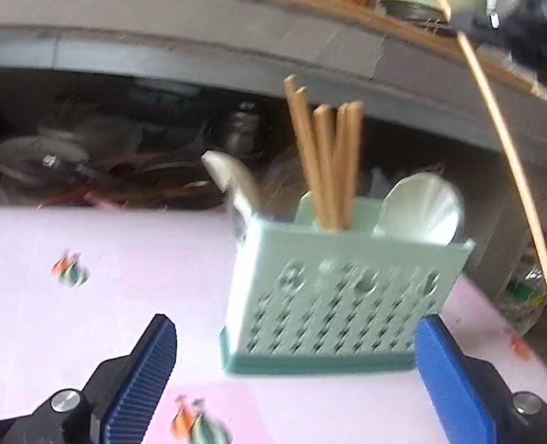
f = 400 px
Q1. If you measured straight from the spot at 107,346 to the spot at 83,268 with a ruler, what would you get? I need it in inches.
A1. 4.3

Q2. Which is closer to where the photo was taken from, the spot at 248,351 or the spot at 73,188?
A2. spot at 248,351

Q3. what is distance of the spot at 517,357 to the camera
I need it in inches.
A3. 15.4

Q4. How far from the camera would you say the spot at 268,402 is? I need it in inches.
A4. 11.6

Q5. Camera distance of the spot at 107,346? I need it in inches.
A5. 12.0

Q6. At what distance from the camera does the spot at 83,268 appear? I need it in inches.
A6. 15.0

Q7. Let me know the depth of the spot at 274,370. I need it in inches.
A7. 12.6

